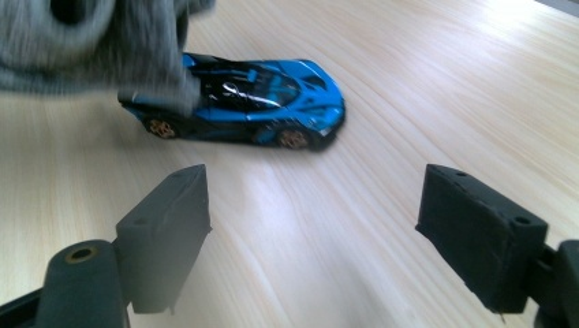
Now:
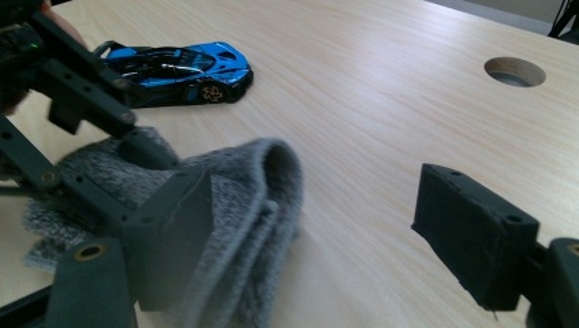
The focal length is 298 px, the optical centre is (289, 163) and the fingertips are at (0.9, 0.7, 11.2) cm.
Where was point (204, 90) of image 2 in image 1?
[282, 134]
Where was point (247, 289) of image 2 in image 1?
out of view
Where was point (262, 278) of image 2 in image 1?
out of view
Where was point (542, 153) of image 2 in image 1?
out of view
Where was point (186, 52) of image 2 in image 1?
[262, 73]
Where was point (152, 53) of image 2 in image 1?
[218, 72]
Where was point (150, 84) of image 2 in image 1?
[212, 116]
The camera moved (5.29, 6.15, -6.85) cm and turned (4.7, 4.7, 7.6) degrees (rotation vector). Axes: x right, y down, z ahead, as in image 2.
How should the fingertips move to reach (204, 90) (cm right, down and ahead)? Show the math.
In image 1: (282, 134)
Lens distortion: small
Without the rotation = (282, 134) rotated by (-4.7, -4.7, -7.6) degrees = (255, 161)
Shift in y = 161 - 90 = 71 px
Pixels from centre = 161 - 163 = -2 px
Depth = (focal length × move down - pixels from centre × move ahead) / shift = (298 × 6.15 - (-2) × (-6.85)) / 71 = (1832.7 - 13.7) / 71 = 1819 / 71 = 25.6 cm
Right of the camera = (x - centre x) × depth / focal length = (204 - 289) × 25.6 / 298 = -7.3 cm
Down from the camera = (y - centre y) × depth / focal length = (90 - 163) × 25.6 / 298 = -6.3 cm
Offset = (right, down, depth) - fingertips = (-7.3, -6.3, 25.6) - (0.9, 0.7, 11.2) = (-8.2, -7.0, 14.4) cm
If I closed now, would that point be between the fingertips? no
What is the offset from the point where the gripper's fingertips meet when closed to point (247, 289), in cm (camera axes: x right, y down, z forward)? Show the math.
In image 1: out of view, so can't triangulate
Depth ≈ 14.7 cm
Right of the camera = (x - centre x) × depth / focal length = (247 - 289) × 14.7 / 298 = -2.1 cm
Down from the camera = (y - centre y) × depth / focal length = (289 - 163) × 14.7 / 298 = 6.2 cm
Offset = (right, down, depth) - fingertips = (-2.1, 6.2, 14.7) - (0.9, 0.7, 11.2) = (-3.0, 5.5, 3.5) cm
If I closed now, would that point be between the fingertips? no
